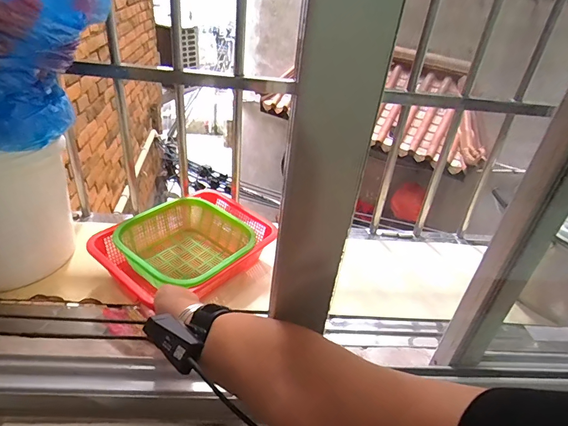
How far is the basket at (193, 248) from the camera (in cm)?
71.7
